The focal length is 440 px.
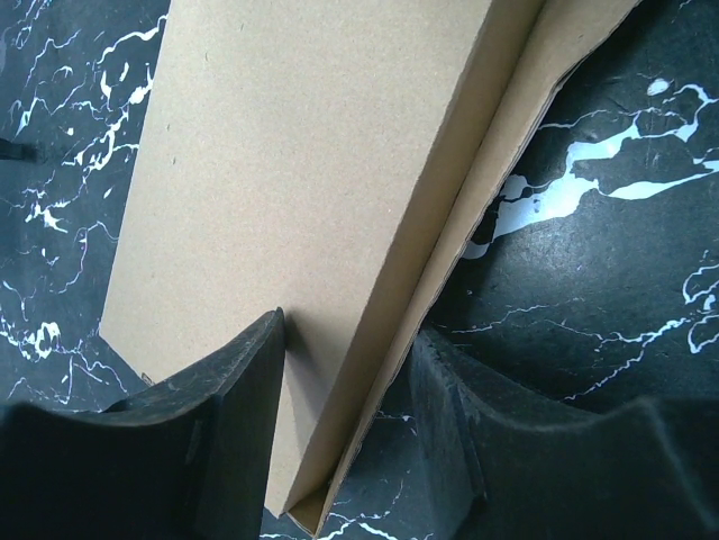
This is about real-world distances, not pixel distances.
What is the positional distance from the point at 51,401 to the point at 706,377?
0.38 meters

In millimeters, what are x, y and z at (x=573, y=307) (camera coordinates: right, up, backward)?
(65, -10, -129)

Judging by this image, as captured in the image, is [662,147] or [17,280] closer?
[662,147]

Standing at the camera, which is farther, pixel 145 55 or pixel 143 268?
pixel 145 55

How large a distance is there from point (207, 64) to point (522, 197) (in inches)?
4.75

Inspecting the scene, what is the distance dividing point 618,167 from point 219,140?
0.13 metres

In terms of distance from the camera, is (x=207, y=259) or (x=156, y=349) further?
(x=156, y=349)

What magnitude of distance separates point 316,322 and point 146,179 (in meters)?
0.10

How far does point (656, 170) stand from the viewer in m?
0.12

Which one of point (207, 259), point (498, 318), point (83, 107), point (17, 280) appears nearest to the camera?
point (498, 318)

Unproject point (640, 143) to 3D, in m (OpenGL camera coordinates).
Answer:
(0.078, 0.035, -0.118)

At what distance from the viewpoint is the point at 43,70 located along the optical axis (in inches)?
11.65

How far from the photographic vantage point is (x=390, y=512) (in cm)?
16.7

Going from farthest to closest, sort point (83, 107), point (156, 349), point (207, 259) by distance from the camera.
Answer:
point (83, 107) > point (156, 349) > point (207, 259)

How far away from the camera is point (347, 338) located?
0.13 meters

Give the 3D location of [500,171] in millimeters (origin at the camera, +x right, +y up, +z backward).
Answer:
(42, 29, -125)

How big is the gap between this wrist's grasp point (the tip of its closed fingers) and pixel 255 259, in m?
0.04

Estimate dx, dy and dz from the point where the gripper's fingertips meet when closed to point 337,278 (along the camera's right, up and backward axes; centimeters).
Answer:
(-0.2, 1.7, 1.4)

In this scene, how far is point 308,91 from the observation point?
5.36 inches

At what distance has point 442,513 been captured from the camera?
0.10 metres

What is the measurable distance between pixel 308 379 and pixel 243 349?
0.129 feet

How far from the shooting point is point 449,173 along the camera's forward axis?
127 mm

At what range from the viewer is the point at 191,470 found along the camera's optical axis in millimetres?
64

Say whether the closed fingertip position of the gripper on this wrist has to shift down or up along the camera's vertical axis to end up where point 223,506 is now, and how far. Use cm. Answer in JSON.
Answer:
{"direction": "down", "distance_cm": 2.4}

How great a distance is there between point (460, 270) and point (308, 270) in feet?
0.17

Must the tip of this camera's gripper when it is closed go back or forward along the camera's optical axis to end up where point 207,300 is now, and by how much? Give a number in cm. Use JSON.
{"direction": "forward", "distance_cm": 2.0}

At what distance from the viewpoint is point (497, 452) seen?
6.0cm
